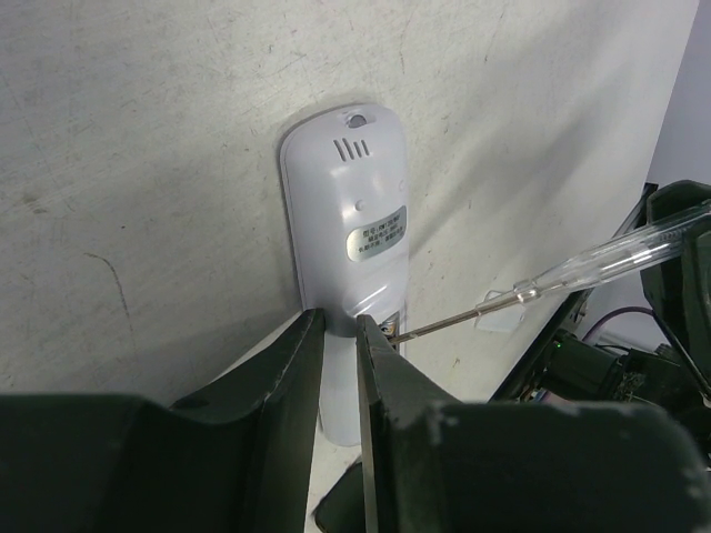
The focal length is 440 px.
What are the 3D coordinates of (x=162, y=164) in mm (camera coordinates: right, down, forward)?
(-45, -25, 103)

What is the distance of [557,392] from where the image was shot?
436mm

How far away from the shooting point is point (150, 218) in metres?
0.10

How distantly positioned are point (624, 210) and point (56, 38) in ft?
1.91

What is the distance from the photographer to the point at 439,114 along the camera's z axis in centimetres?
17.6

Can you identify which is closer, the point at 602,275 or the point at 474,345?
the point at 602,275

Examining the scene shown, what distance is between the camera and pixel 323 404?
180 mm

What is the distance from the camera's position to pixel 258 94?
4.50 inches

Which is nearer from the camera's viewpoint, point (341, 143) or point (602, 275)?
point (341, 143)

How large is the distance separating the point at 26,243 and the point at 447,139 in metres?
0.15

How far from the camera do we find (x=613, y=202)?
0.46 m

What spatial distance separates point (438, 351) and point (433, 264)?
0.07 m

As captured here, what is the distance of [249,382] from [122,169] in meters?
0.06

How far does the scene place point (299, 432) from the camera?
0.10 meters

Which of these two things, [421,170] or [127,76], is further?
[421,170]

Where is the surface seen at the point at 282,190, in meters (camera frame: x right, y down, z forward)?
(-0.021, -0.024, 0.132)

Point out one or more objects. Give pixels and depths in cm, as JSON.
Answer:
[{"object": "white remote control", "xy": [344, 211], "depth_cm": 12.8}, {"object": "screwdriver", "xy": [600, 261], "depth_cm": 15.0}]

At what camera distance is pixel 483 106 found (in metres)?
0.20
